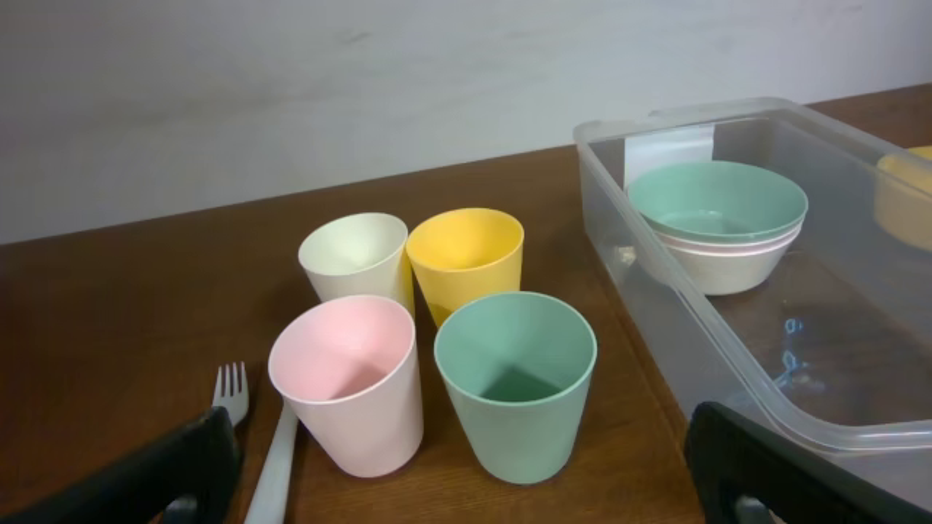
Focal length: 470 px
> Starting at the pink cup at pixel (344,351) in the picture, would you move down or up to reach the yellow cup at pixel (468,240)?
A) up
B) down
A
> The teal cup at pixel (516,339): move left or right to align with the gripper?
A) right
B) left
B
> Is the straight-line separation between the bowl at pixel (717,203) and the gripper's fingertips at most 90 cm?
A) Yes
B) No
A
> In the picture, would the teal cup at pixel (516,339) be moved right or left to get to the pink cup at pixel (344,351)?
A) right
B) left
B
> Tell me if the teal cup at pixel (516,339) is up or down from the yellow cup at pixel (468,240) in this photo.
A) up
B) down
B
> Against the teal cup at pixel (516,339) as a reference, what is the depth of the bowl at pixel (717,203) relative to the camera? Pick farther or closer.
A) farther
B) closer
A
